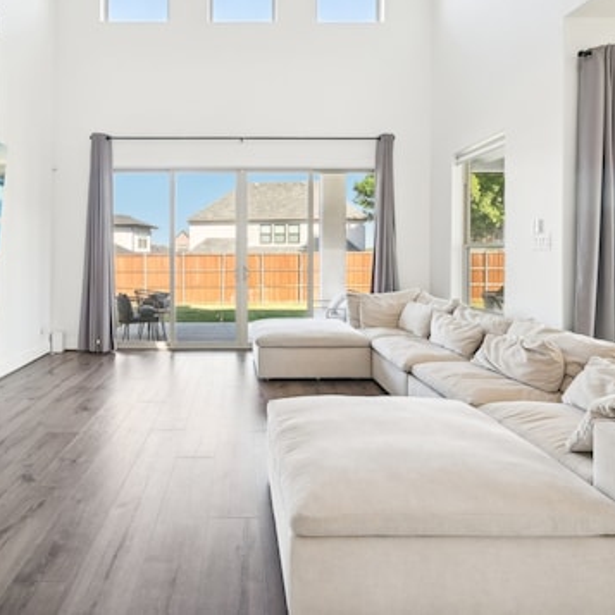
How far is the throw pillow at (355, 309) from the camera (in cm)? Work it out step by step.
Endpoints: (355, 291), (353, 327)
Real size: about 37.4 cm
Apparent size = sqrt((355 - 353)^2 + (327 - 291)^2) = 36 px
Focal length: about 560 px
Distance from the camera = focal length * real size / apparent size = 560 * 37.4 / 36 = 581.8 cm
